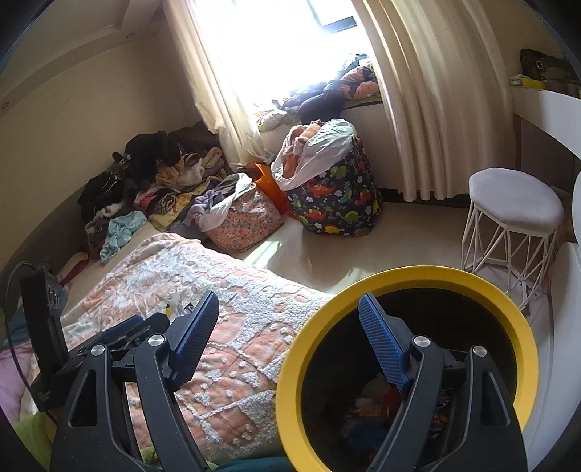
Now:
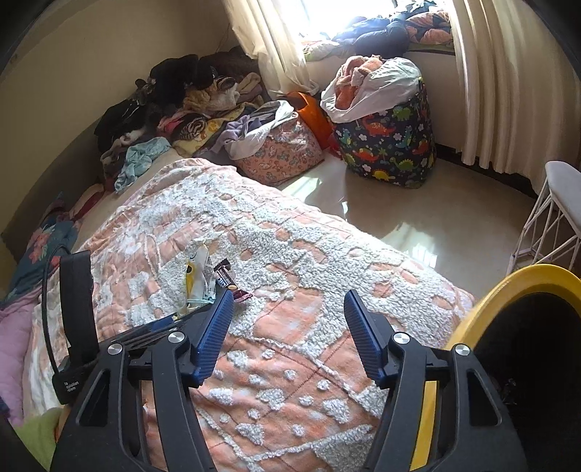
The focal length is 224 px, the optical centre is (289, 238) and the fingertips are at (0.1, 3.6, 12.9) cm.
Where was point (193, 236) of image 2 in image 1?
[169, 291]
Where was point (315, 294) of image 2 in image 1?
[241, 315]
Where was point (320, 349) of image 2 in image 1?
[241, 344]
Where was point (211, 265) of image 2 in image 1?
[182, 305]
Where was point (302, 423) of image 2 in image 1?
[231, 388]
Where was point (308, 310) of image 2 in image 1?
[236, 325]
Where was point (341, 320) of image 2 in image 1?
[254, 327]
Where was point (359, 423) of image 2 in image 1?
[267, 388]
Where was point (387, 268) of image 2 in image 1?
[286, 295]
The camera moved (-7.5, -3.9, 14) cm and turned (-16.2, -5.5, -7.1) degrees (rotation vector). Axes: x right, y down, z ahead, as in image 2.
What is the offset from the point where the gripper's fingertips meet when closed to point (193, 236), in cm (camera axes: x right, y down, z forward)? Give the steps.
Same point in image 1: (169, 291)
Lens distortion: too large to triangulate
Depth by eye: about 31.2 cm
Right of the camera: about -14.4 cm
Down from the camera: about -0.3 cm
From the fingertips = (right, down, depth) - fingertips = (-14.4, -0.3, 31.2) - (0.1, 3.6, 12.9) = (-14.5, -3.9, 18.3) cm
Between the fingers? no
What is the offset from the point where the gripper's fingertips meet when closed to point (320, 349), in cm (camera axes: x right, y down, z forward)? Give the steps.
Same point in image 1: (241, 344)
Lens distortion: large, but it has little effect on this depth
Corrected for the turn = (241, 344) rotated by (16.2, 5.5, 7.1) degrees = (258, 268)
Disparity in y = 268 - 349 = -81 px
Pixels from centre = 268 - 238 = 30 px
Depth = (focal length * move down - pixels from centre * move ahead) / disparity = (224 * (-3.9) - 30 * 14) / (-81) = (-873.6 - 420) / (-81) = -1293.6 / (-81) = 16.0 cm
Right of the camera: about 2.4 cm
Down from the camera: about 8.8 cm
From the fingertips = (right, down, depth) - fingertips = (2.4, 8.8, 16.0) - (0.1, 3.6, 12.9) = (2.3, 5.2, 3.1) cm
Between the fingers? no
